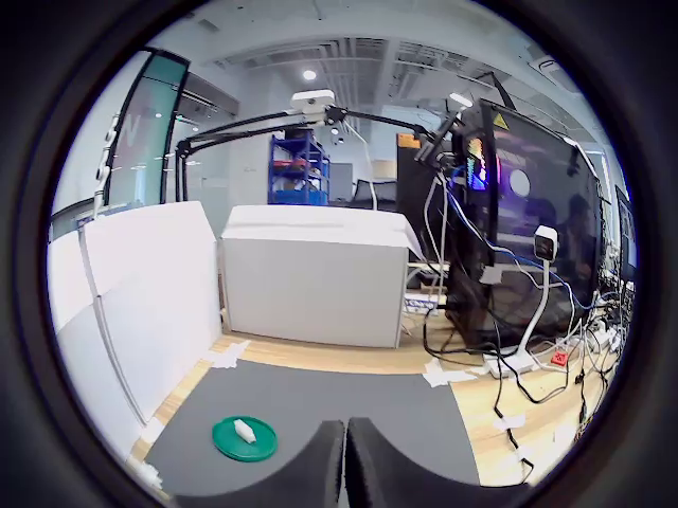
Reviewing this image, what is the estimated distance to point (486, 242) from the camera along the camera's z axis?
0.445m

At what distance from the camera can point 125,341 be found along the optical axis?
0.232 metres

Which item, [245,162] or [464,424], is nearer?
[464,424]

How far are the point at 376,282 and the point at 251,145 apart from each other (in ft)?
13.221

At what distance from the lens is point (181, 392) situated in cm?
33.6

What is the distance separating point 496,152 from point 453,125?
165mm

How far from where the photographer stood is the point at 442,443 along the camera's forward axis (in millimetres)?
268

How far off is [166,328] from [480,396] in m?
0.474

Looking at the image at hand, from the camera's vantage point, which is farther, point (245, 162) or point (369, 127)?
point (369, 127)

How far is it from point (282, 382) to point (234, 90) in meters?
4.129

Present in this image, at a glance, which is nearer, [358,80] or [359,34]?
[359,34]

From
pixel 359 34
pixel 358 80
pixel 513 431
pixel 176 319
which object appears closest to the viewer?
pixel 513 431

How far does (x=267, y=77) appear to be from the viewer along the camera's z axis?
349.6cm

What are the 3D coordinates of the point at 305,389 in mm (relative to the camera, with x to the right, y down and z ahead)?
(-53, 186, 399)

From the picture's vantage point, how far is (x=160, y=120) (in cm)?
202.9

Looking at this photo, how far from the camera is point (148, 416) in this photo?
238 mm

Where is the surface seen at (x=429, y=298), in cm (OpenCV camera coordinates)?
(23.3, 9.8, 77.6)

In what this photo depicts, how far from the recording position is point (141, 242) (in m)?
0.290

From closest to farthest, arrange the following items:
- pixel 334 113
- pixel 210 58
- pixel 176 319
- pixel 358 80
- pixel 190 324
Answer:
1. pixel 176 319
2. pixel 190 324
3. pixel 334 113
4. pixel 210 58
5. pixel 358 80

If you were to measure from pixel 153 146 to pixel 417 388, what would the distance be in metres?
2.970

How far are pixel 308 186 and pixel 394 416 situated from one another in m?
4.075

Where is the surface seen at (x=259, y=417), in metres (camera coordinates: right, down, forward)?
(-0.108, 0.203, 0.323)

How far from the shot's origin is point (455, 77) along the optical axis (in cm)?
300.5
